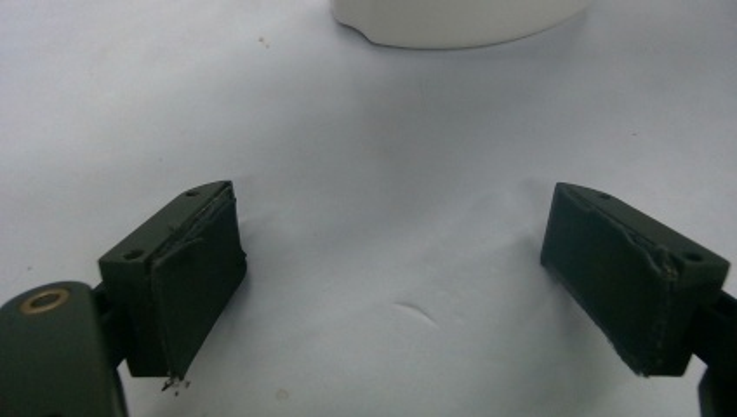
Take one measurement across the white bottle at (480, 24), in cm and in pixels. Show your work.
Real size ≈ 7.7 cm
Opposite edges: (348, 24), (553, 24)
Apparent size = 553 − 348 = 205 px
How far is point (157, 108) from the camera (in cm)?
12.2
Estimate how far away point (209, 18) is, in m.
0.139
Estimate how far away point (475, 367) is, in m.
0.091
